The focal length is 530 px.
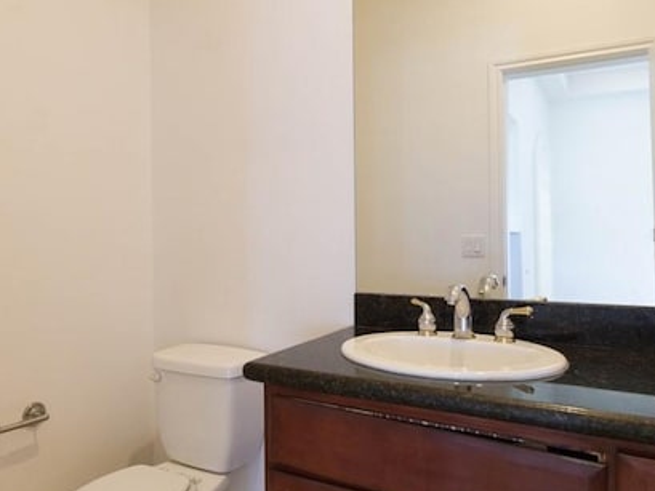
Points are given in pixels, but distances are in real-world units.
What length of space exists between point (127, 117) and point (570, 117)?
59.8 inches

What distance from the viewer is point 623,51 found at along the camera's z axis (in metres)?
1.35

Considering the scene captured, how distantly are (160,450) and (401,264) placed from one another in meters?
1.25

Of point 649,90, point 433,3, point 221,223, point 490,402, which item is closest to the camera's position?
point 490,402

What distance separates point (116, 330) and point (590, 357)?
1562mm

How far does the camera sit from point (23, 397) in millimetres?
1645

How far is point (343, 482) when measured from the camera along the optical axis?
1.10 meters

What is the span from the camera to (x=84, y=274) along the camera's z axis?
1.83 meters

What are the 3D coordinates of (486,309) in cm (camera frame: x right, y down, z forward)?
(43, 17, 145)

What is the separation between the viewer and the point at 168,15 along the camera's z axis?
2.01 metres

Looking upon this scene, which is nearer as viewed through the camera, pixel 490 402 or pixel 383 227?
pixel 490 402

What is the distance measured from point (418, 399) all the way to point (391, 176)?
2.72 ft

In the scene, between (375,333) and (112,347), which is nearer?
(375,333)

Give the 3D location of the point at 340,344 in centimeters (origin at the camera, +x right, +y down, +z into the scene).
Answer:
(3, 26, 139)

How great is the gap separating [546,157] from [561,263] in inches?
11.3

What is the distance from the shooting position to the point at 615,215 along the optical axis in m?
1.34

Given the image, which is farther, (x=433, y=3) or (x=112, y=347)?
(x=112, y=347)

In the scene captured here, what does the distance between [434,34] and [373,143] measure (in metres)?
0.37

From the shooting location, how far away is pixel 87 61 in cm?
183

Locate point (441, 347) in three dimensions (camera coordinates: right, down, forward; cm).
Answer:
(29, 26, 135)

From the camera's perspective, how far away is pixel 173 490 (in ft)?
4.92

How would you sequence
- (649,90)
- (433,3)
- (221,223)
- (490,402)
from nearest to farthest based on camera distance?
(490,402) < (649,90) < (433,3) < (221,223)

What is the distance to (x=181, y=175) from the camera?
6.55 feet
